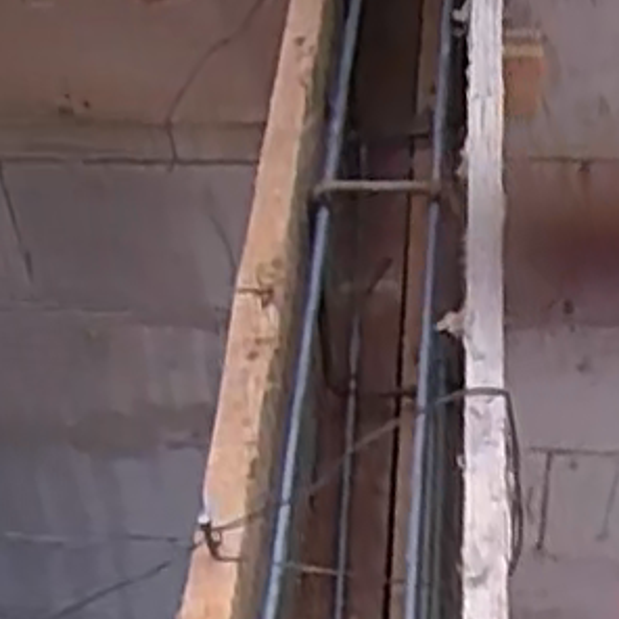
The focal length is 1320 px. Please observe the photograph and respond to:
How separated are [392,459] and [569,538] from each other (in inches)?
36.00

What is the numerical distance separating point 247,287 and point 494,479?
0.782 feet

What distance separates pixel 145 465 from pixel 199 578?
1.12 m

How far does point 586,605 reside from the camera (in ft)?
5.64

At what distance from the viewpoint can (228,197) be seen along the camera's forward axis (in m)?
1.28

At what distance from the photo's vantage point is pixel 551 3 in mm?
1086

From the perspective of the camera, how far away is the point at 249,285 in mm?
585

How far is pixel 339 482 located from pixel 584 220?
0.62 meters

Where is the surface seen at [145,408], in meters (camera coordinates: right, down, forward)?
(-0.191, 0.115, 1.519)

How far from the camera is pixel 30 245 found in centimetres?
132.7

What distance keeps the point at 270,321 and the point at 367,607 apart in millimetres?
170

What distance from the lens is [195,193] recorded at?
4.167 feet

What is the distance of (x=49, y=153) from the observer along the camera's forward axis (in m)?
1.22

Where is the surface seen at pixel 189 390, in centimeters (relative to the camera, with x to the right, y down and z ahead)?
(-13.8, 9.2, 149.8)

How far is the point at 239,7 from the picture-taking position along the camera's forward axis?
107.7 cm

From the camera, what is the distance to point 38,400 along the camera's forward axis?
1.50 meters

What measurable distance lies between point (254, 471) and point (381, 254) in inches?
12.93

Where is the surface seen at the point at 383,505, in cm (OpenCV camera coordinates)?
(3.9, 10.4, 69.8)
